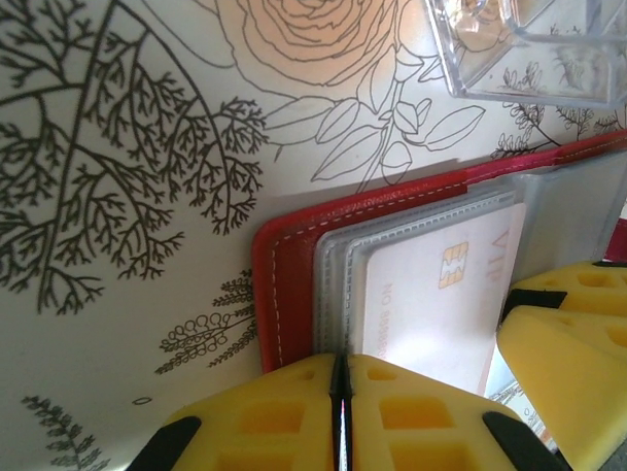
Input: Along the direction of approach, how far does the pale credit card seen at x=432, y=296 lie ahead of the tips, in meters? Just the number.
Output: 0.011
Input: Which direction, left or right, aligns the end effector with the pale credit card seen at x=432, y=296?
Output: right
